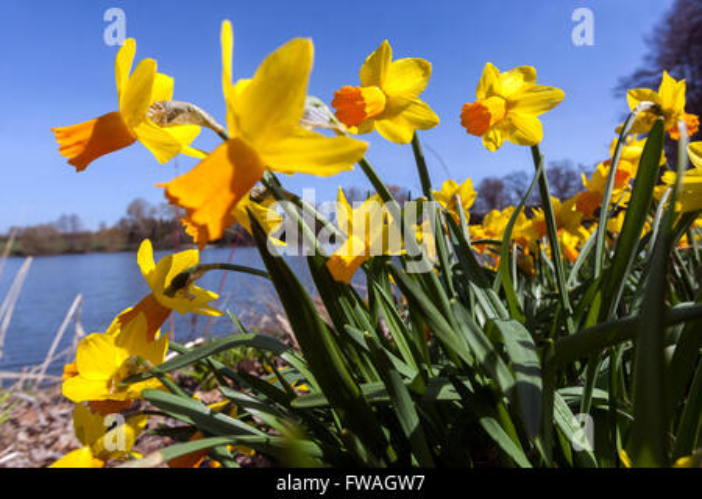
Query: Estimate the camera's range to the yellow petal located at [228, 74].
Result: 18.4 cm
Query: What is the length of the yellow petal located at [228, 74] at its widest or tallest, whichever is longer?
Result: 4.0 cm
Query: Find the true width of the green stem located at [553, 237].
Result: 0.5 cm
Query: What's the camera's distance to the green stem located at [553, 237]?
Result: 32.7 cm
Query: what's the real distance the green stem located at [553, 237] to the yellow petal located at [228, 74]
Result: 22.9 cm
